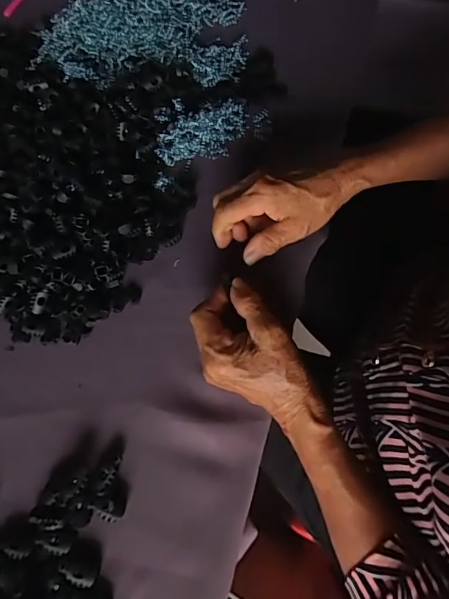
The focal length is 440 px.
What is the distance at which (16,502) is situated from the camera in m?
0.391

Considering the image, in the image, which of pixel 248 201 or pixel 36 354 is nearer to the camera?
pixel 248 201

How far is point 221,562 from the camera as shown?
1.226 feet

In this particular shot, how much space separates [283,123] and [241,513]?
373mm

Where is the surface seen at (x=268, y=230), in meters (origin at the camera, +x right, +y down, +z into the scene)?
(0.039, -0.063, 0.371)

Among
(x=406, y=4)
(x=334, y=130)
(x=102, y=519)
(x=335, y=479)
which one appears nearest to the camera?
(x=335, y=479)

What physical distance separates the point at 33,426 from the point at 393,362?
300 millimetres

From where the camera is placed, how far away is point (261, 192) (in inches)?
13.78

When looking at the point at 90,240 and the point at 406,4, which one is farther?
the point at 406,4

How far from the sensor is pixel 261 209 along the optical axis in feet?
1.179

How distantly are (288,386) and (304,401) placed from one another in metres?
0.017

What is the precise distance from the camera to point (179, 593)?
368 mm

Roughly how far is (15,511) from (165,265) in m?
0.220

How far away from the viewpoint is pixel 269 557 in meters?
0.690

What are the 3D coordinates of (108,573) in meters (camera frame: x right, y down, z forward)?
(-0.082, 0.189, 0.374)

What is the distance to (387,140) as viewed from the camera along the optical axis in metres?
0.378

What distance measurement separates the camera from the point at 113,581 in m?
0.373

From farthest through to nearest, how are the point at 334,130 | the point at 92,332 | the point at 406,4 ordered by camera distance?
the point at 406,4 → the point at 334,130 → the point at 92,332

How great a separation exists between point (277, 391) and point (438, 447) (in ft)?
0.387

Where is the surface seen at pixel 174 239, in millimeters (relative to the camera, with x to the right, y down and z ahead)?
(-48, -64, 432)

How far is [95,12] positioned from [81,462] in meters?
0.504

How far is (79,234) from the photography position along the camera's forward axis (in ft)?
1.340

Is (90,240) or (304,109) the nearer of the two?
(90,240)
